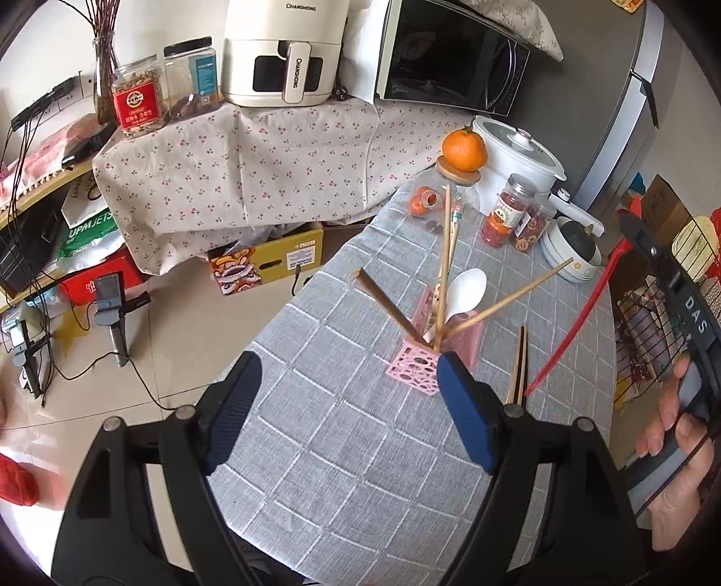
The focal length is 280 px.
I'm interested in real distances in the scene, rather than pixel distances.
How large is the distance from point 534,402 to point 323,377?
0.312m

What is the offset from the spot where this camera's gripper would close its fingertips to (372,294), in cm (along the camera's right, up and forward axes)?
(1.7, 2.8, 5.2)

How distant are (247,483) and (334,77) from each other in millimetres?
695

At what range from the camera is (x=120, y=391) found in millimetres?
453

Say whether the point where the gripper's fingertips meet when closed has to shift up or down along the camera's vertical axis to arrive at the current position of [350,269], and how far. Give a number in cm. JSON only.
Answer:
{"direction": "up", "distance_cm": 5.6}

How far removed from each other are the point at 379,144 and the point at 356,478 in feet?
2.114

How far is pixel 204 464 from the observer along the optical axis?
57 millimetres

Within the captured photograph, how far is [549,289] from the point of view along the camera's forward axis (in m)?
0.455

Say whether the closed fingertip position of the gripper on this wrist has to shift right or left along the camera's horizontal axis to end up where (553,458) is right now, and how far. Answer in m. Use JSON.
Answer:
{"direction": "right", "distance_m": 0.064}

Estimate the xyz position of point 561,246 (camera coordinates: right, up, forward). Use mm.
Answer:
(450, 79, 454)

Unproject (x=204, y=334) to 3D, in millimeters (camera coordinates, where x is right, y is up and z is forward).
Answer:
(-338, -120, 586)

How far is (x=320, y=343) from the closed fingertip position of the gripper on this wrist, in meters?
0.216

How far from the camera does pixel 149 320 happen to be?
0.576 meters

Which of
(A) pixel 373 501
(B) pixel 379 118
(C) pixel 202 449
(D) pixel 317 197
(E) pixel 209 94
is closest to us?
(C) pixel 202 449

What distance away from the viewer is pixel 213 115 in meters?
0.388

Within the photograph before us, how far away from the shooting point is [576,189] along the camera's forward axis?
2.017 ft

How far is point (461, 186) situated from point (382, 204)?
0.282m

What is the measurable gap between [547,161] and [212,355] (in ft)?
2.815

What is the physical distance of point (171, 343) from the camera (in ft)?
1.828

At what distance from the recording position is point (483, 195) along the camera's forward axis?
50.9cm

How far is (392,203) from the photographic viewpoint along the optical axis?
53.6 cm

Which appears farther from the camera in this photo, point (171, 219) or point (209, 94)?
point (171, 219)

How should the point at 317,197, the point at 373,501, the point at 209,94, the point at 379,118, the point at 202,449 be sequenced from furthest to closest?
the point at 317,197
the point at 379,118
the point at 209,94
the point at 373,501
the point at 202,449

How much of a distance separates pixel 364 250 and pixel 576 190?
75.6cm

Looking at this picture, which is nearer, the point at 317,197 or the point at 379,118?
the point at 379,118

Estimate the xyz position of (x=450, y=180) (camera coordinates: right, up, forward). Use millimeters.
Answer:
(171, 174, 420)

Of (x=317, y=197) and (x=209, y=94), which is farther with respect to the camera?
(x=317, y=197)
